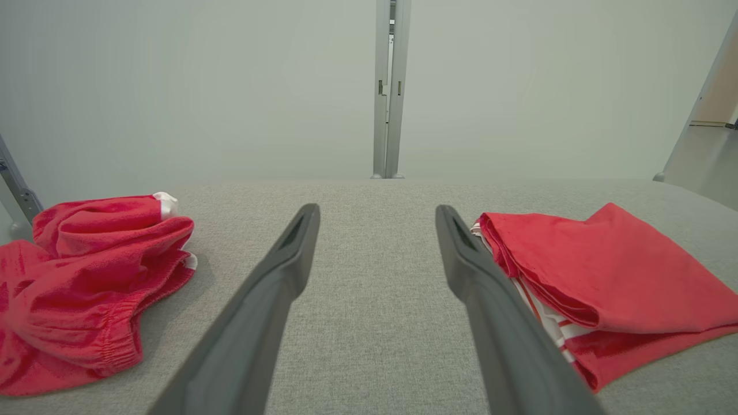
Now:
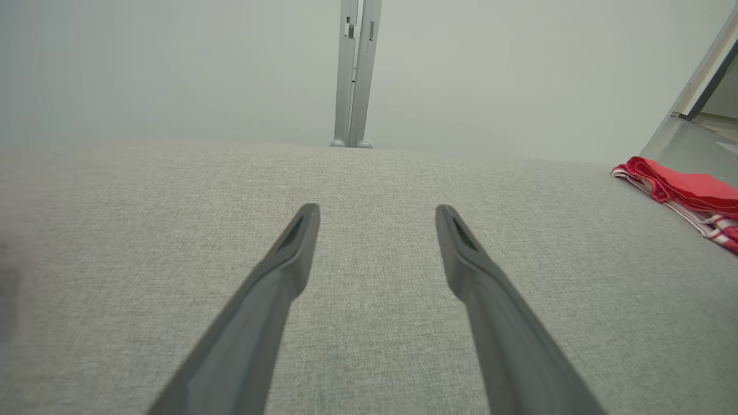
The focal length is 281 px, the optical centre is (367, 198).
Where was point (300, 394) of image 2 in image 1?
[372, 306]
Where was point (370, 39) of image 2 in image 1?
[398, 94]
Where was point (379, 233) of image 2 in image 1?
[412, 230]
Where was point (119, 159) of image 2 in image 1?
[238, 193]
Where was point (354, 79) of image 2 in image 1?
[387, 121]
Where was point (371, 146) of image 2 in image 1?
[404, 177]
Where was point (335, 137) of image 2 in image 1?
[374, 172]
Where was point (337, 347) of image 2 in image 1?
[390, 286]
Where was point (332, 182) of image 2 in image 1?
[378, 201]
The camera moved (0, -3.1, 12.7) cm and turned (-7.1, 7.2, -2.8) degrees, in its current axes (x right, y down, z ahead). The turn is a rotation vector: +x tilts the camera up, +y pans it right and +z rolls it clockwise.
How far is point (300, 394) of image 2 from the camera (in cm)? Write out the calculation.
In image 1: (372, 306)
Lens distortion: small
With the camera's turn undone = (372, 306) rotated by (7.1, -7.2, 2.8) degrees = (333, 267)
Parallax in y = 267 - 394 = -127 px
Pixels from centre = 267 - 198 = 69 px
Depth = (focal length × move down - pixels from centre × move ahead) / parallax = (281 × (-3.1) - 69 × 12.7) / (-127) = (-871.1 - 876.3) / (-127) = -1747.4 / (-127) = 13.8 cm
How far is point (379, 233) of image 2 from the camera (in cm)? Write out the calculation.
In image 1: (412, 230)
Lens distortion: small
With the camera's turn undone = (412, 230) rotated by (7.1, -7.2, 2.8) degrees = (375, 196)
Parallax in y = 196 - 233 = -37 px
Pixels from centre = 196 - 198 = -2 px
Depth = (focal length × move down - pixels from centre × move ahead) / parallax = (281 × (-3.1) - (-2) × 12.7) / (-37) = (-871.1 - (-25.4)) / (-37) = -845.7 / (-37) = 22.9 cm
